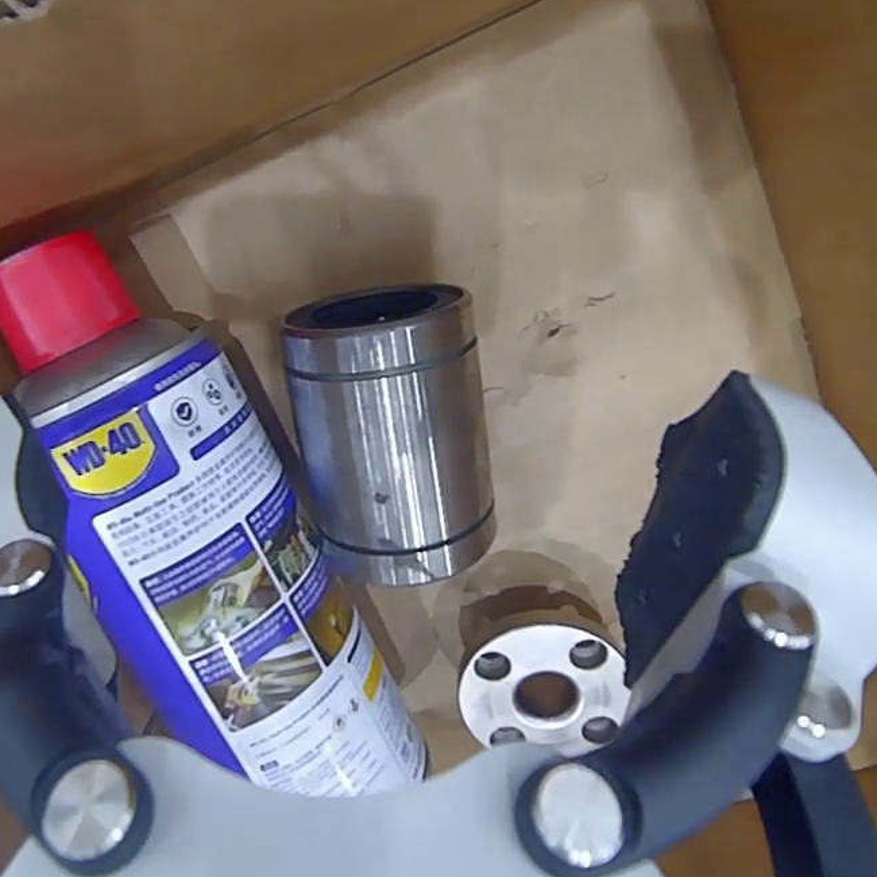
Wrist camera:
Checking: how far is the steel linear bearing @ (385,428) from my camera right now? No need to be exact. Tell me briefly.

The camera sees the steel linear bearing @ (385,428) at a depth of 0.15 m.

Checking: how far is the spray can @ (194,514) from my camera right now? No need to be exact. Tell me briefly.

The camera sees the spray can @ (194,514) at a depth of 0.15 m.

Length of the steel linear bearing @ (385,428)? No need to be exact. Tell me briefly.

Along its longest axis, the steel linear bearing @ (385,428) measures 0.08 m.

